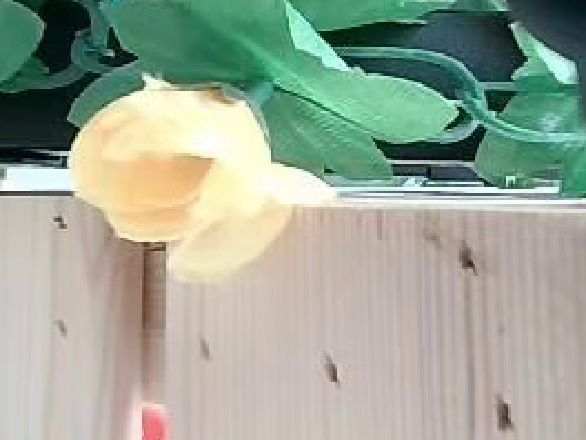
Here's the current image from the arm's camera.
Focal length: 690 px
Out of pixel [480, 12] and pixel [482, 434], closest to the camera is pixel [482, 434].
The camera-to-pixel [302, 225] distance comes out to 15.7 cm.
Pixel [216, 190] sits 15.2 cm from the camera.
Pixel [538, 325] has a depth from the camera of 12.9 cm.
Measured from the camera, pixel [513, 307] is 13.1 cm away.
